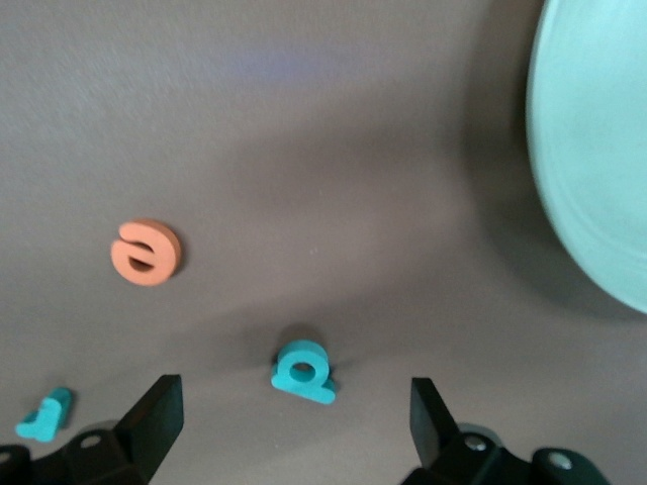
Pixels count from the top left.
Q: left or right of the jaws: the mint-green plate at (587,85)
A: Right.
